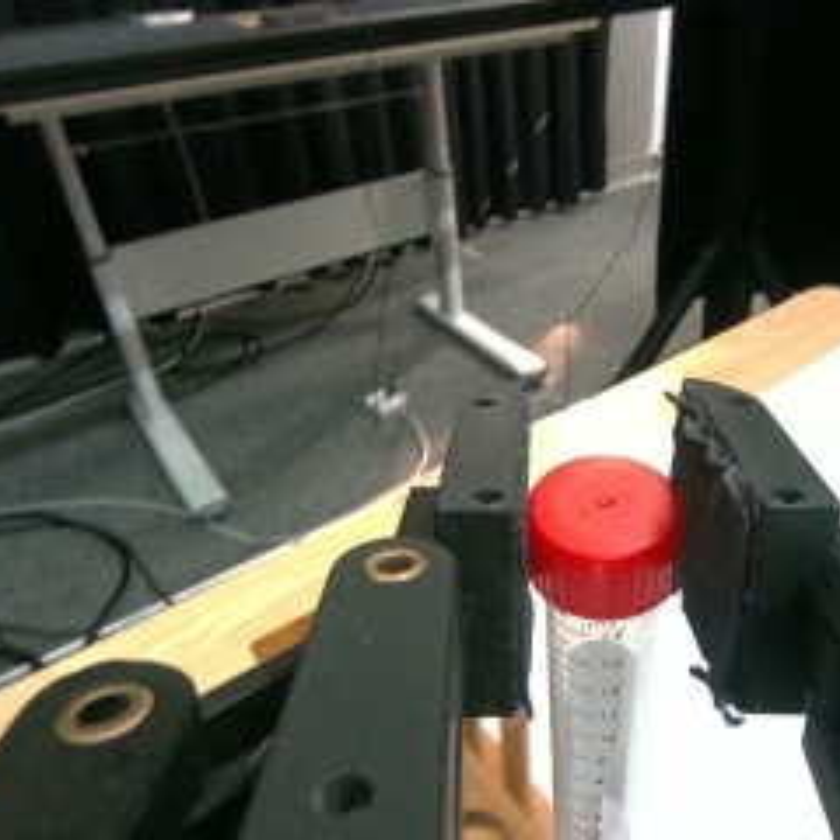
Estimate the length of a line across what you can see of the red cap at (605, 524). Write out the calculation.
True size ≈ 2.2 cm
Edges: (605, 456), (605, 617)
Size in pixels = 617 − 456 = 161 px
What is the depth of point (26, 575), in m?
1.284
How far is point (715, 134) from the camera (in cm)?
148.9
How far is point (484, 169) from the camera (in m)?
2.380
